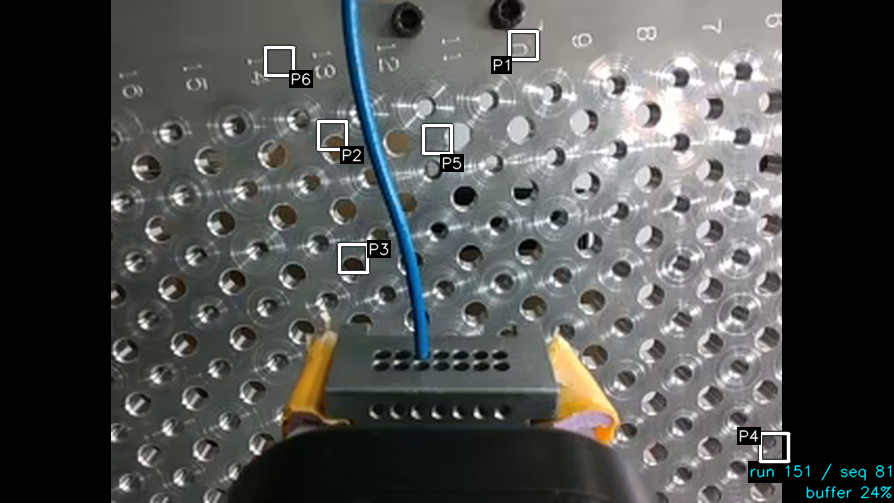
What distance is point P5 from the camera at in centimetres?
Roughly 20.3 centimetres.
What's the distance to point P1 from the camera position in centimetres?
About 19.8 centimetres.
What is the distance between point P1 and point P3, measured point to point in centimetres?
About 8.7 centimetres apart.
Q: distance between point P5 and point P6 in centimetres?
I get 5.4 centimetres.
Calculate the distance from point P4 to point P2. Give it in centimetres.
Estimated: 19.2 centimetres.
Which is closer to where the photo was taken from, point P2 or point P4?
Going with point P2.
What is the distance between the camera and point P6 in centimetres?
About 19.6 centimetres.
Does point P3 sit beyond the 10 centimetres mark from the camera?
Yes.
